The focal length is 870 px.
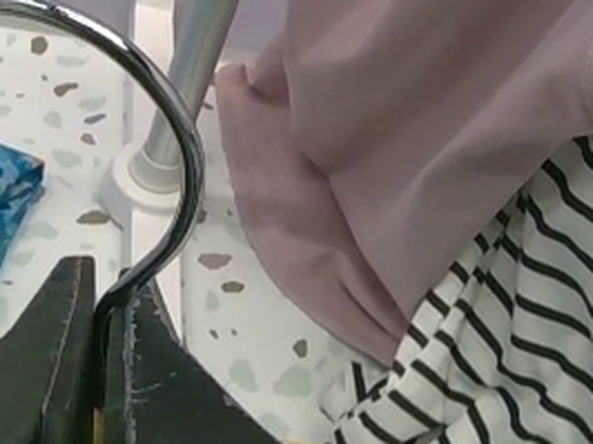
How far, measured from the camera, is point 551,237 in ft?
1.302

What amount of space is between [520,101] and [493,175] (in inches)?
2.03

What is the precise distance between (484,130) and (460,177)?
0.033 metres

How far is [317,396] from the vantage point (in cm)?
9.6

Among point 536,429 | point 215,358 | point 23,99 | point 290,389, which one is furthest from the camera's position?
point 23,99

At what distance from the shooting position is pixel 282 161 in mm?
581

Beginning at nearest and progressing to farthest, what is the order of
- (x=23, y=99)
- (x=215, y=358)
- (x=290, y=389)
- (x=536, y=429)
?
(x=290, y=389)
(x=536, y=429)
(x=215, y=358)
(x=23, y=99)

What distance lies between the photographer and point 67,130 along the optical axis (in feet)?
1.827

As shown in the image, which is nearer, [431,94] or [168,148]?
[431,94]

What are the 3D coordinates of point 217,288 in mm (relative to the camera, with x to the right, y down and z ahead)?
(-47, 39, 514)

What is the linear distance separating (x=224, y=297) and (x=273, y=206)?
7.7 cm

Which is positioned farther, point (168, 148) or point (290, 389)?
point (168, 148)

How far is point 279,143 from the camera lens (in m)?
0.591

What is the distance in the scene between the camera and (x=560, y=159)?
0.398m

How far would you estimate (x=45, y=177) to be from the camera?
526mm

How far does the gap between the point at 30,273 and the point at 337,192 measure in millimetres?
195

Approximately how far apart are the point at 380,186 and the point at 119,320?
1.225 ft

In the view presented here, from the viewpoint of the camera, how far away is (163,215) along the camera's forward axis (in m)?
0.508

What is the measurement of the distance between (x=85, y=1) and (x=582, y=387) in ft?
1.402

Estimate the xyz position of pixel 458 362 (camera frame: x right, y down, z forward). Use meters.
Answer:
(0.077, 0.068, 0.450)

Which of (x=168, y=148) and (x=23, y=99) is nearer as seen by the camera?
(x=168, y=148)

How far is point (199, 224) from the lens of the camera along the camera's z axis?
539 millimetres

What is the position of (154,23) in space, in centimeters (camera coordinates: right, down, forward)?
(-10.3, -14.5, 61.9)
